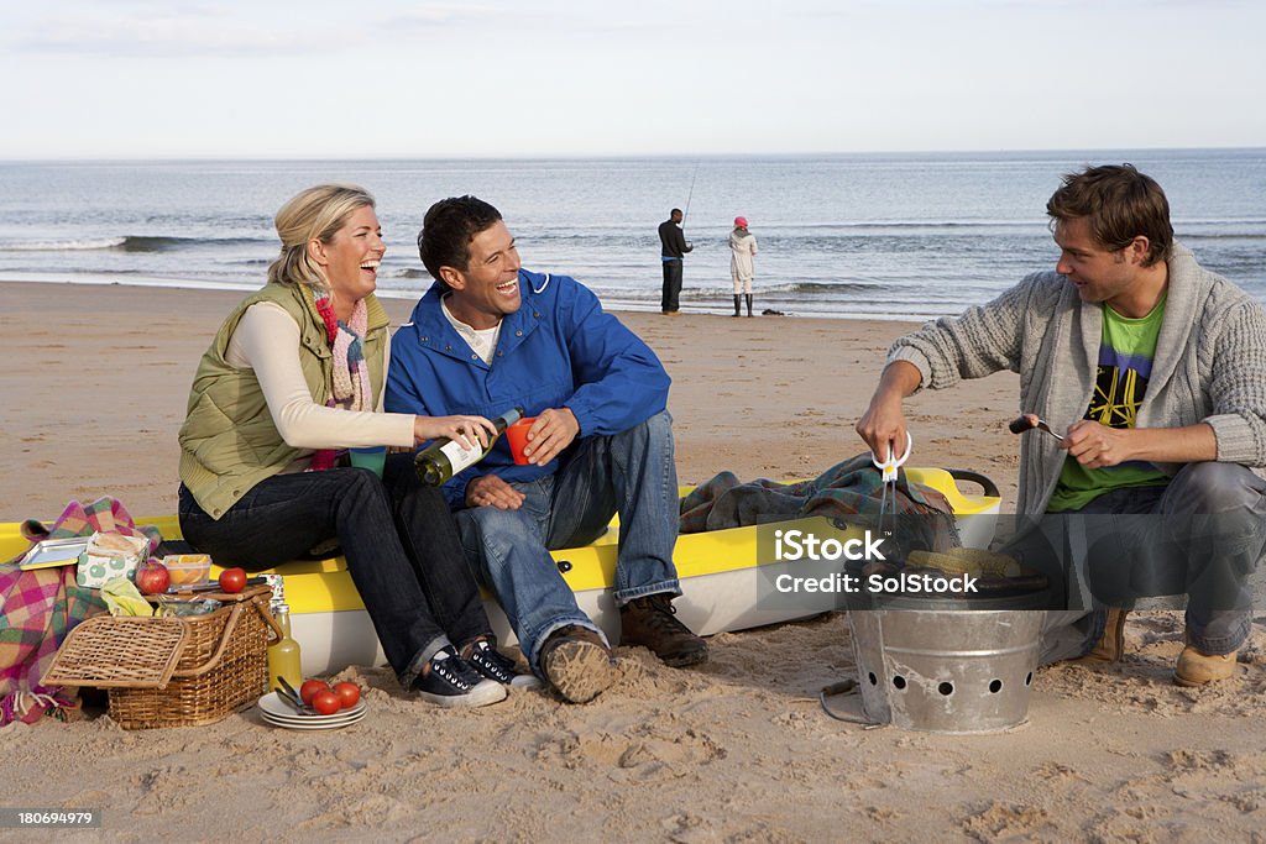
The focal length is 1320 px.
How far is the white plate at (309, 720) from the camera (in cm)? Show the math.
Edges: (256, 707), (364, 716)
Actual span ≈ 29.0 cm
Span in pixels = √((364 − 256)² + (716 − 707)²) = 108 px
Distance = focal length × actual span ÷ span in pixels = 1320 × 29.0 ÷ 108 = 354.4 cm
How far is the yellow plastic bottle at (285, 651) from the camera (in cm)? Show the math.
Edges: (282, 603), (287, 684)
Actual span ≈ 23.2 cm
Span in pixels = √((287 − 282)² + (684 − 603)²) = 81 px
Distance = focal length × actual span ÷ span in pixels = 1320 × 23.2 ÷ 81 = 378.1 cm
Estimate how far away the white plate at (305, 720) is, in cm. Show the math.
Edges: (261, 719), (365, 713)
Actual span ≈ 27.5 cm
Span in pixels = √((365 − 261)² + (719 − 713)²) = 104 px
Distance = focal length × actual span ÷ span in pixels = 1320 × 27.5 ÷ 104 = 349.0 cm
